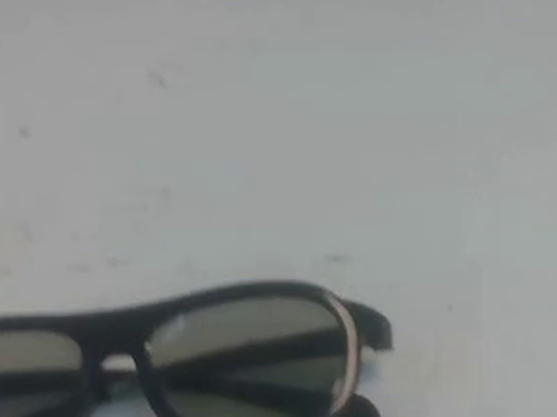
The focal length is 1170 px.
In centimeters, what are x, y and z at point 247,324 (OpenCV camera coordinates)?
(-1.0, 3.6, 36.0)

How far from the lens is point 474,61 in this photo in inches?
20.78

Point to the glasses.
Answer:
[136,384]

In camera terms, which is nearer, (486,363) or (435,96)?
(486,363)

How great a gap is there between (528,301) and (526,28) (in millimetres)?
196

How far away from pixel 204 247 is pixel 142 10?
22.0cm

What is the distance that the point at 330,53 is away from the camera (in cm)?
55.4

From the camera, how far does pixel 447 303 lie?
394 millimetres

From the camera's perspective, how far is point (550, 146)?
0.462 meters

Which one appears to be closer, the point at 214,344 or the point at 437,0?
the point at 214,344

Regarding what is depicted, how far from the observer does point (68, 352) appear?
0.367 meters

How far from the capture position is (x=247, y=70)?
1.814ft

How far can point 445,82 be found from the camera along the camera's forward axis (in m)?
0.516

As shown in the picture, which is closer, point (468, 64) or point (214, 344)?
point (214, 344)

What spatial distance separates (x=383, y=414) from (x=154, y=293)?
0.354 feet

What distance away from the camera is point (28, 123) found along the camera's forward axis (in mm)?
547

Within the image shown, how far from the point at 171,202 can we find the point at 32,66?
0.160 metres

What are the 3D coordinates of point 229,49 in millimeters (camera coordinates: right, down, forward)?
(-23, -77, 574)
